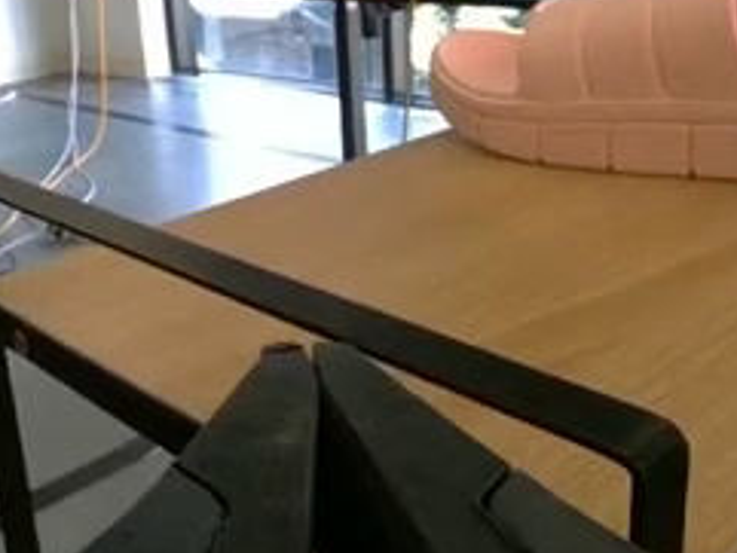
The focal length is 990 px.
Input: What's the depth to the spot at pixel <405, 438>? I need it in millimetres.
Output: 82
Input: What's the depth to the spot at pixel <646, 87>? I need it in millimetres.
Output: 302
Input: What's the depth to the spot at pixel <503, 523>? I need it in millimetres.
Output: 68
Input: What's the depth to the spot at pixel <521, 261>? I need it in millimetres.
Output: 260
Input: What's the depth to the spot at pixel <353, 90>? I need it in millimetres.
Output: 2917
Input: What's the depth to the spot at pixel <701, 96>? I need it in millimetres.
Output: 297
